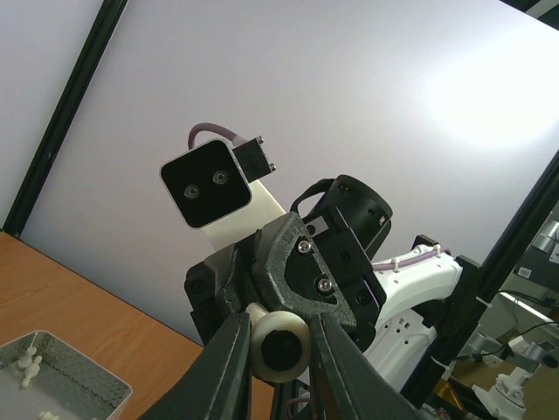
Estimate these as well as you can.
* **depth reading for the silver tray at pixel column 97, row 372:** 0.489 metres
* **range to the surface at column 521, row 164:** 0.734 metres
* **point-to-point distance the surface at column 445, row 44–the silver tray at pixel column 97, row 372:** 0.887 metres
